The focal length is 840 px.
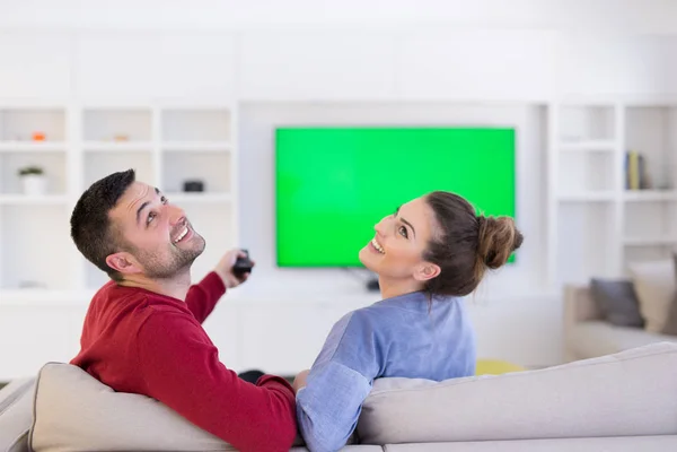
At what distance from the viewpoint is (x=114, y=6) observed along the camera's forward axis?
5.60 meters

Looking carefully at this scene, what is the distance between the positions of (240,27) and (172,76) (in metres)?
0.57

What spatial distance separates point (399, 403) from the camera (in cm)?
156

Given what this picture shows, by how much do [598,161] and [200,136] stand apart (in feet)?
9.24

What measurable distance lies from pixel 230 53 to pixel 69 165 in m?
1.28

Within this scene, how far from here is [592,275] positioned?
237 inches

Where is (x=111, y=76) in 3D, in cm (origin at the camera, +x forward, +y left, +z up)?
(550, 148, 98)

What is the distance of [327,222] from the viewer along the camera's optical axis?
5816mm

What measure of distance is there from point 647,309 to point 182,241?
339cm

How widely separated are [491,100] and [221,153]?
6.16 feet

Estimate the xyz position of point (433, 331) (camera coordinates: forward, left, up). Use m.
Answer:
(1.87, -0.21, -0.23)

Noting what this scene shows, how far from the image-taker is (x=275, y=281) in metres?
5.91

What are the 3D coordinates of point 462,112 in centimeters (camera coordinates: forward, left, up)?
(590, -86, 79)

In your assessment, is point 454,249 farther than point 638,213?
No

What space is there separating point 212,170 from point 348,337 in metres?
4.30

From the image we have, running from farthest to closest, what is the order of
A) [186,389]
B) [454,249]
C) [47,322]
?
[47,322] > [454,249] > [186,389]

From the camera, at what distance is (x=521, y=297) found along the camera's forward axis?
5.54 meters

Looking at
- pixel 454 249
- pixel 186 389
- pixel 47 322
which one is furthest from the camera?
pixel 47 322

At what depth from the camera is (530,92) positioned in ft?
18.6

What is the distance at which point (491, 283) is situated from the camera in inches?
236

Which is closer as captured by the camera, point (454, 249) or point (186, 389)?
point (186, 389)

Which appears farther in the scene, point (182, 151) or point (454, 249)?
point (182, 151)

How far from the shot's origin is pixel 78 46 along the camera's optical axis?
5.49 metres
